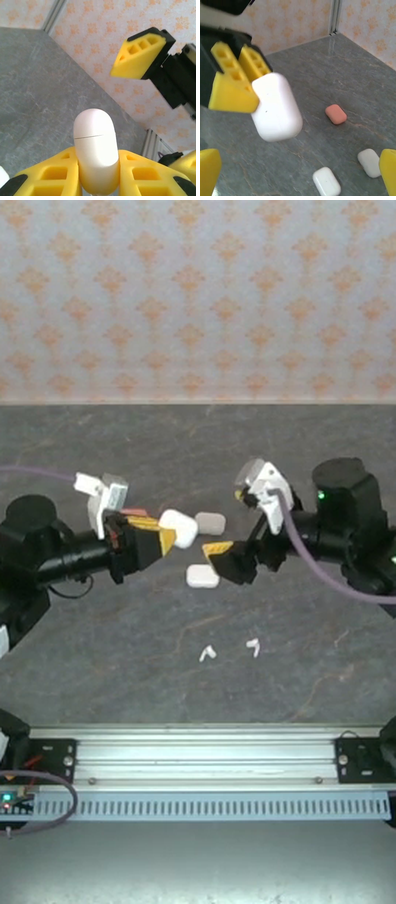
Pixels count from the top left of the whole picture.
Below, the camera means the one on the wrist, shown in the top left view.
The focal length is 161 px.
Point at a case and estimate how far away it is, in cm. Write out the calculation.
Location: (95, 147)
Edges: (76, 154), (117, 149)
Span in pixels = √((117 - 76)² + (154 - 149)²) = 41 px
True span ≈ 2.0 cm
Depth = focal length · true span / span in pixels = 161 · 2.0 / 41 = 7.9 cm
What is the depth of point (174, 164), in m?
0.113
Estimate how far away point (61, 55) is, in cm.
73.0
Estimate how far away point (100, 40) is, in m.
0.744
